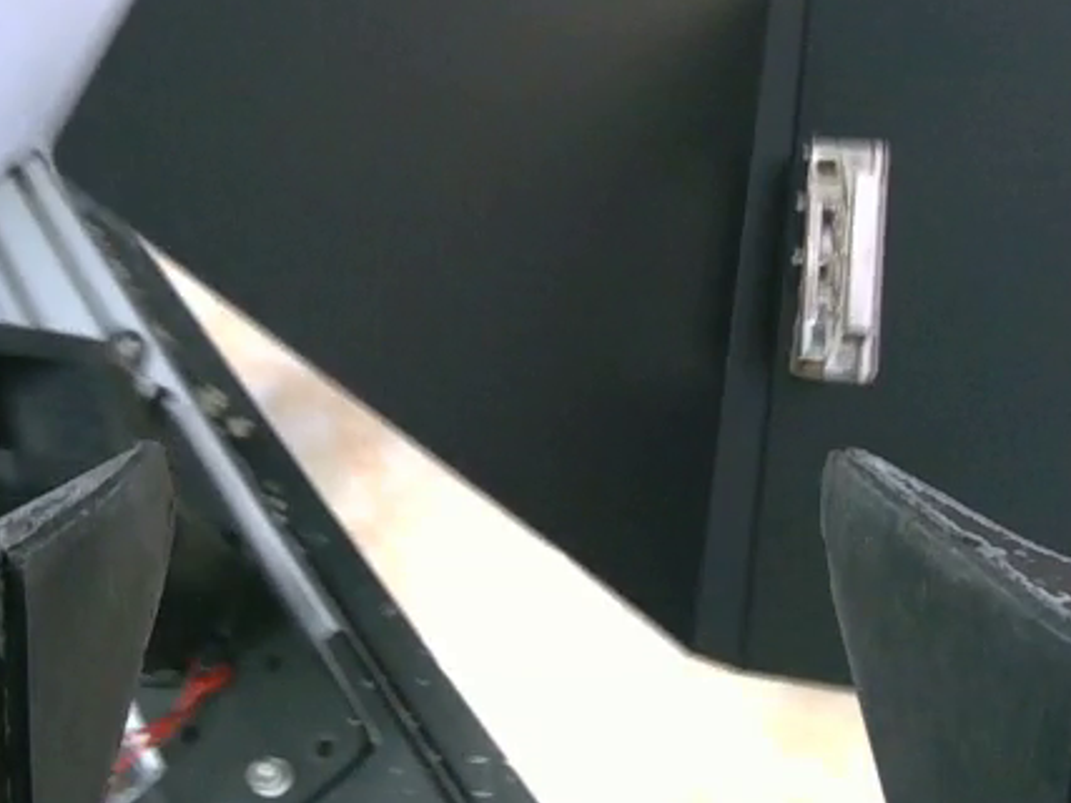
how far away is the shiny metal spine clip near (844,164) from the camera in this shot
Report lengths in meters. It's roughly 0.432 meters from the lens.
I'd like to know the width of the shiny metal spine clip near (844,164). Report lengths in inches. Something like 1.3 inches.
